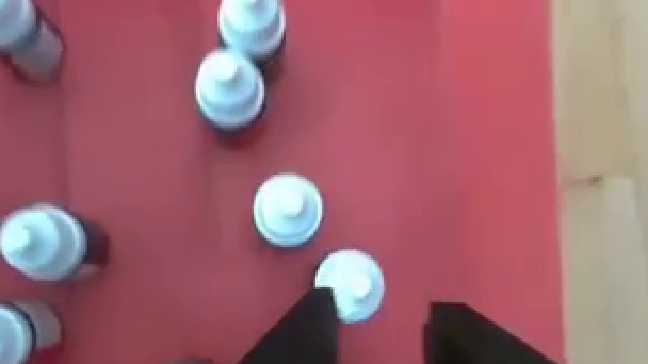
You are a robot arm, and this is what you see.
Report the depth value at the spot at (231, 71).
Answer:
approx. 0.174 m
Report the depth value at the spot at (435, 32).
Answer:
approx. 0.221 m
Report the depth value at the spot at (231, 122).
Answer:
approx. 0.187 m
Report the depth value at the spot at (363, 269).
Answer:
approx. 0.164 m
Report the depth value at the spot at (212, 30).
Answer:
approx. 0.216 m
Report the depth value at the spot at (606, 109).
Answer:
approx. 0.221 m
